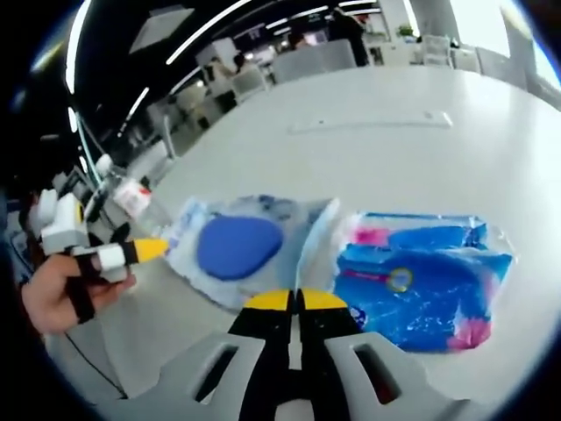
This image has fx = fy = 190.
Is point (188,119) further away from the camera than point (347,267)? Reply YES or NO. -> YES
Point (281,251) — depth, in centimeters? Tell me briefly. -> It's 15.8 centimetres away.
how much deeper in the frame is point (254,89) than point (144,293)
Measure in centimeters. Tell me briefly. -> Just about 199.5 centimetres.
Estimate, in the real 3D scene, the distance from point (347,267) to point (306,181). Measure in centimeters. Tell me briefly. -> Around 12.9 centimetres, point to point.
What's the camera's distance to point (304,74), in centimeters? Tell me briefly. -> The camera is 77.0 centimetres from point (304,74).
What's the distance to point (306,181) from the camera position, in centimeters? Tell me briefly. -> About 22.0 centimetres.
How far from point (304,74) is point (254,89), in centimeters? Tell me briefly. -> ~180.5 centimetres
